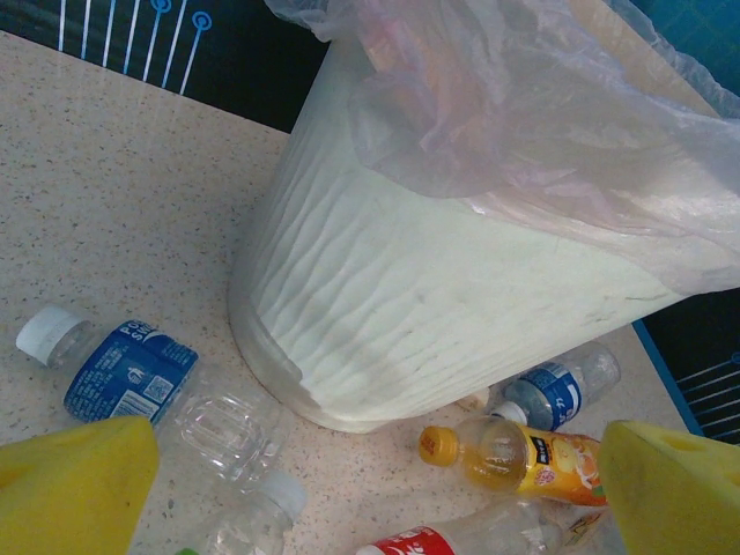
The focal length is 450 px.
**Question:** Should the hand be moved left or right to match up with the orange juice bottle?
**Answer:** right

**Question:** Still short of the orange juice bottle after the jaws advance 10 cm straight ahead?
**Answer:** Yes.

